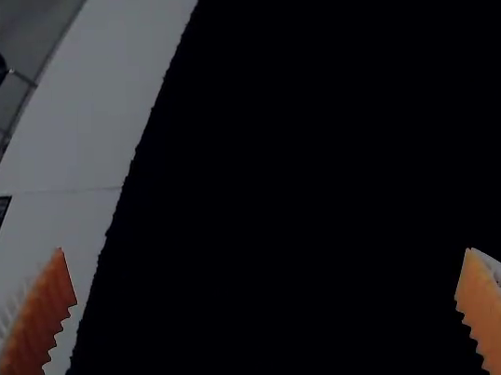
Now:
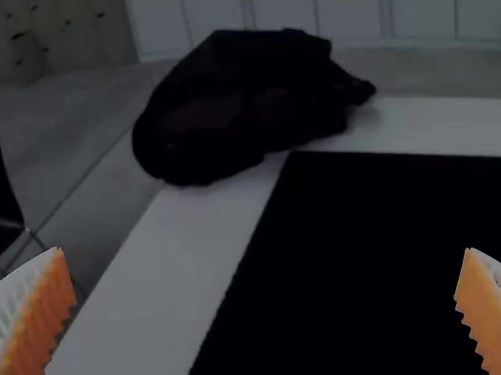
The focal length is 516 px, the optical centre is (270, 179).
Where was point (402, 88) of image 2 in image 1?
out of view
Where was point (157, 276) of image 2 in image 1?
[113, 31]
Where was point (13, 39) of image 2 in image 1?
out of view
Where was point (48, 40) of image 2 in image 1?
out of view
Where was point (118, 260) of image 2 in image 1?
[72, 33]
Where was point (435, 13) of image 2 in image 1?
out of view
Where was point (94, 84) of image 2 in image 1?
out of view
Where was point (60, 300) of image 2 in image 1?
on the gripper
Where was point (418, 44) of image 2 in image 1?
out of view
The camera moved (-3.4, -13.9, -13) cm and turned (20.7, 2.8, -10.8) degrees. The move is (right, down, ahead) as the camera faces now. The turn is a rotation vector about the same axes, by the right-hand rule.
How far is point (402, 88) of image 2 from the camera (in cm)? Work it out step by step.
In image 1: out of view, so can't triangulate
Depth by eye ~ 276.9 cm
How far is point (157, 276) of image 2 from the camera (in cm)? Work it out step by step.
In image 1: (113, 31)
Lens distortion: too large to triangulate
Depth by eye ~ 70.0 cm
